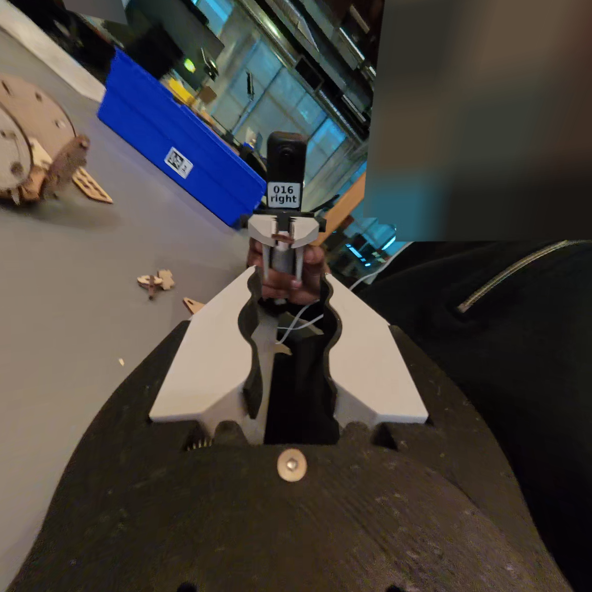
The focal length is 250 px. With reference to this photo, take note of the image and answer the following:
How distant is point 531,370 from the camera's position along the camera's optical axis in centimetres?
13.8

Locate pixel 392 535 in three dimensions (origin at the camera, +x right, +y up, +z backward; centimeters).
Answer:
(1.6, -4.0, -4.1)

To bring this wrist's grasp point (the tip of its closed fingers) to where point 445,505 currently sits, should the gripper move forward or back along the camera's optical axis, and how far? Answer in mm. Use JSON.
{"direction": "back", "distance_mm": 108}

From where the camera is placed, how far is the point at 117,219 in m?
0.24

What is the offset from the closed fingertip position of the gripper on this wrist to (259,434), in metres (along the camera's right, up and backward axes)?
(-0.025, -0.110, -0.019)

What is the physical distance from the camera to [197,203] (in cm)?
45.5

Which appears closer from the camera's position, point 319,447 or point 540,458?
point 319,447

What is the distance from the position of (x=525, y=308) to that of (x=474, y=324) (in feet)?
0.10

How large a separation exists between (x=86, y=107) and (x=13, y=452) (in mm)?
539

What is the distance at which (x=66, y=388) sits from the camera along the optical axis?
0.375 ft

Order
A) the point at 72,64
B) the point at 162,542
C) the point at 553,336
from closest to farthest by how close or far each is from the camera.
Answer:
the point at 162,542 → the point at 553,336 → the point at 72,64

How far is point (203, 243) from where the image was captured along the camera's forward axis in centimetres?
34.4

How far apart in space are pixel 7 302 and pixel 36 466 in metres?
0.08

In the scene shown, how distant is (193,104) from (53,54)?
391.9cm

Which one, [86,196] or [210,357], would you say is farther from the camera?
[86,196]

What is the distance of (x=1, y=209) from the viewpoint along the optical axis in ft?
0.52

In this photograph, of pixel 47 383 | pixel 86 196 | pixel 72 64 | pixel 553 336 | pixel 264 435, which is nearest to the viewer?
pixel 47 383

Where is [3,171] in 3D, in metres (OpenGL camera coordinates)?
(-0.167, 0.071, -0.142)

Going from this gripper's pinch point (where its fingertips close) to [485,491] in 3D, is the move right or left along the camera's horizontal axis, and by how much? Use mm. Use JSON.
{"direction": "right", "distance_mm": 38}

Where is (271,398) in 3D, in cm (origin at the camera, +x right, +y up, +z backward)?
(-2.2, -9.2, -22.2)

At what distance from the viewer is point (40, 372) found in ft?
0.37

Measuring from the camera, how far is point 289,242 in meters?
0.17

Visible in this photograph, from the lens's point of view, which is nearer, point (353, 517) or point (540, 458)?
point (353, 517)

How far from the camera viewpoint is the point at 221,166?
1.435ft

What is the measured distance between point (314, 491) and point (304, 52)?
6903 mm

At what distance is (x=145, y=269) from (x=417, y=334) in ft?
0.79

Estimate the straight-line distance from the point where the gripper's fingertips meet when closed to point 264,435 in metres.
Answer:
0.12
